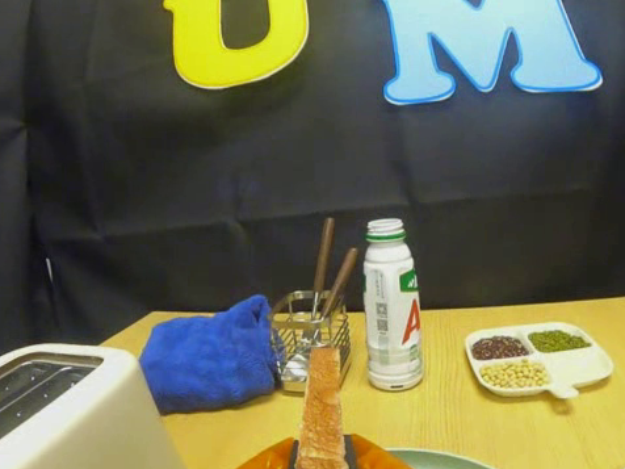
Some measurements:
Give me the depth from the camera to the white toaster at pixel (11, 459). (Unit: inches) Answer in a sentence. From the viewpoint of this photo, the white toaster at pixel (11, 459) is 4.7 in away.
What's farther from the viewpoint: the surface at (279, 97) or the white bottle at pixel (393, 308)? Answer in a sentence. Of the surface at (279, 97) and the white bottle at pixel (393, 308), the more distant from the viewpoint is the surface at (279, 97).
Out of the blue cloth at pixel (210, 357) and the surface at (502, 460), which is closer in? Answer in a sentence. Of the two, the blue cloth at pixel (210, 357) and the surface at (502, 460), the one nearest the camera is the surface at (502, 460).
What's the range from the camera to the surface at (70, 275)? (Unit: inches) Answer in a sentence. The surface at (70, 275) lies at roughly 35.5 in from the camera.
